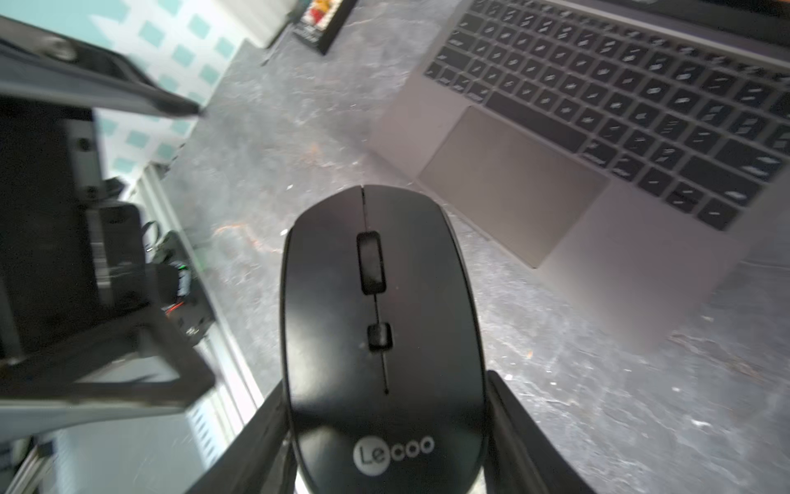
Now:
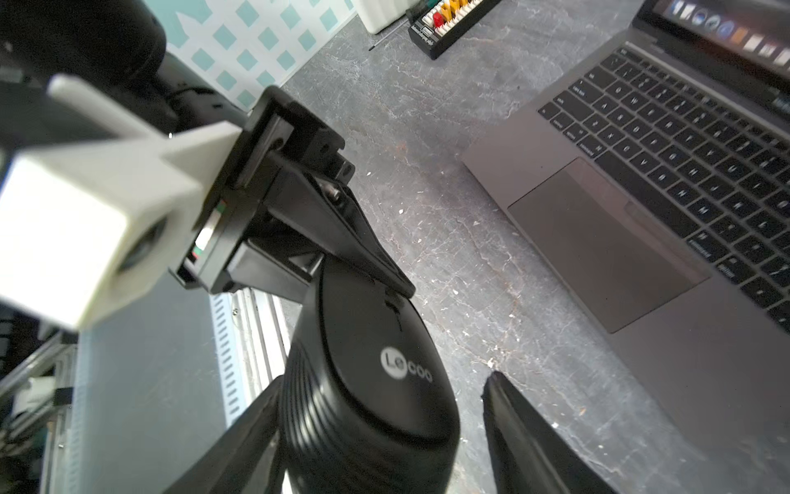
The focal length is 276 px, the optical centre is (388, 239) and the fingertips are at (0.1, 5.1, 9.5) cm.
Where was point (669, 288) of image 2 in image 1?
[575, 206]
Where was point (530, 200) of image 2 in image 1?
[437, 163]
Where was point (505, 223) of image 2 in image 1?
[422, 194]
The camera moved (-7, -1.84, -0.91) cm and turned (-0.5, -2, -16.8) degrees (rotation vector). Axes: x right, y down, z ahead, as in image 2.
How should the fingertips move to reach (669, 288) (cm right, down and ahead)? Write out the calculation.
Same point in image 1: (575, 206)
Lens distortion: small
Corrected for the turn = (575, 206) rotated by (0.5, 2, 16.8) degrees = (591, 261)
Shift in x = 591 - 669 = -78 px
Pixels from centre = 591 - 388 = 203 px
Depth = (focal length * move right - pixels from centre * move ahead) / shift = (276 * (-7) - 203 * (-0.91)) / (-78) = (-1932 - (-184.73)) / (-78) = -1747.27 / (-78) = 22.4 cm
Right of the camera: about 22.8 cm
Down from the camera: about 3.7 cm
From the fingertips = (right, down, depth) - fingertips = (22.8, 3.7, 22.4) - (0.1, 5.1, 9.5) = (22.7, -1.4, 12.9) cm
Between the fingers? no
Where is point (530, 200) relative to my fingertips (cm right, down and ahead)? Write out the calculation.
Same point in image 1: (437, 163)
Lens distortion: small
Corrected for the turn = (437, 163) rotated by (0.5, 2, 16.8) degrees = (467, 179)
Shift in x = 467 - 530 = -63 px
Pixels from centre = 467 - 388 = 79 px
Depth = (focal length * move right - pixels from centre * move ahead) / shift = (276 * (-7) - 79 * (-0.91)) / (-63) = (-1932 - (-71.89)) / (-63) = -1860.11 / (-63) = 29.5 cm
Right of the camera: about 15.2 cm
Down from the camera: about -3.9 cm
From the fingertips = (right, down, depth) - fingertips = (15.2, -3.9, 29.5) - (0.1, 5.1, 9.5) = (15.1, -9.0, 20.0) cm
Between the fingers? no
